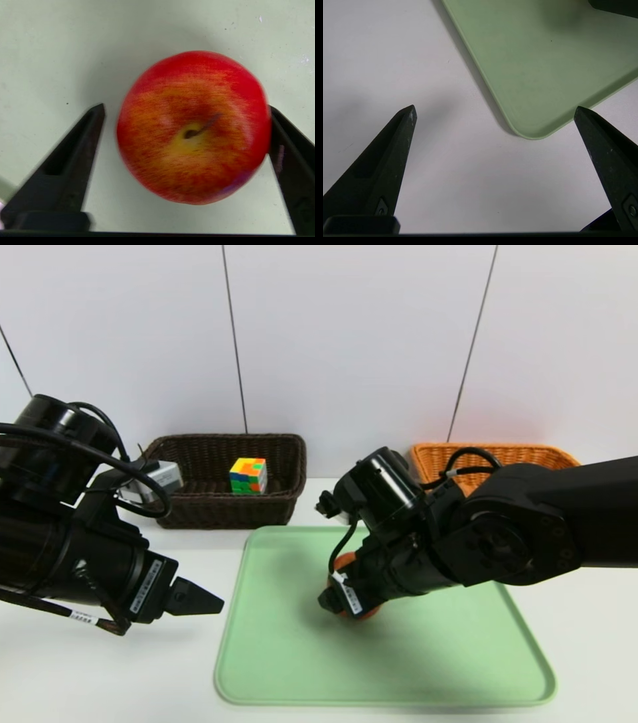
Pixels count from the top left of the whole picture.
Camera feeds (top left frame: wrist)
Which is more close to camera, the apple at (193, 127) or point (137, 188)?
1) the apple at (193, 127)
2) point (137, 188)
1
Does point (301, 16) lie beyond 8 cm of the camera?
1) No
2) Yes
2
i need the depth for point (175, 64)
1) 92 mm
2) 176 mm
1
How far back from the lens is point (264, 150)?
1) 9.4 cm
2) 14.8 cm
1
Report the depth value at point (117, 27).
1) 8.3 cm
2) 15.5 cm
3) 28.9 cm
2
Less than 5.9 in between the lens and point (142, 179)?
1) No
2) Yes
2
